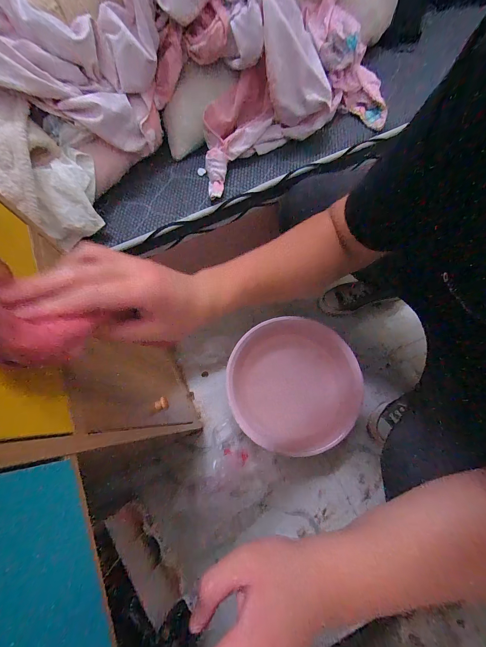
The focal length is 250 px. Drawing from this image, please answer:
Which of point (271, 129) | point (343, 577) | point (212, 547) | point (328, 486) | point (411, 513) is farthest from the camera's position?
point (328, 486)

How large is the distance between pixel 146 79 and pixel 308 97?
0.353 m

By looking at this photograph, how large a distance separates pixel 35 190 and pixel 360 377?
0.899 metres

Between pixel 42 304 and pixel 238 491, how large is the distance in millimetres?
704

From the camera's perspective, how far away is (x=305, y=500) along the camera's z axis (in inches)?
27.12

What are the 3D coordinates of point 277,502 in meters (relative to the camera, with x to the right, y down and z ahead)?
(0.096, 0.495, 0.687)

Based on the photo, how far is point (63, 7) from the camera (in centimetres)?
45.7

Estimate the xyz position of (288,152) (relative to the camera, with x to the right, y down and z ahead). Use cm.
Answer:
(10.4, -39.0, 56.4)

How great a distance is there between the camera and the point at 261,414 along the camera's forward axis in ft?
2.364

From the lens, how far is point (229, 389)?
0.715m

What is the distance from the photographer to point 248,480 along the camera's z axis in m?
0.696

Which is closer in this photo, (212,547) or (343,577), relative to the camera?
(343,577)

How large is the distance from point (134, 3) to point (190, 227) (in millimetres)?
388

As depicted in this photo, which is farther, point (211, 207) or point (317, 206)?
point (317, 206)

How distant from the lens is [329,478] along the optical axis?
70.2cm

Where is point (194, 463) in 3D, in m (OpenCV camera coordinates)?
(-0.143, 0.411, 0.726)

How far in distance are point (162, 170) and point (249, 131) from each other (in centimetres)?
20.9

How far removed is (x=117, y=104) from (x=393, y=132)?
1.937ft

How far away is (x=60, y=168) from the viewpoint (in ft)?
1.486

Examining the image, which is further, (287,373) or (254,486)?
(287,373)

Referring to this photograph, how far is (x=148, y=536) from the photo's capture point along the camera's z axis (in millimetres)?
632

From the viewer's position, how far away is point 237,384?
74.0 cm

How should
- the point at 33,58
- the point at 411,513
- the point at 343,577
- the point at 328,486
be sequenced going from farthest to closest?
the point at 328,486, the point at 33,58, the point at 411,513, the point at 343,577
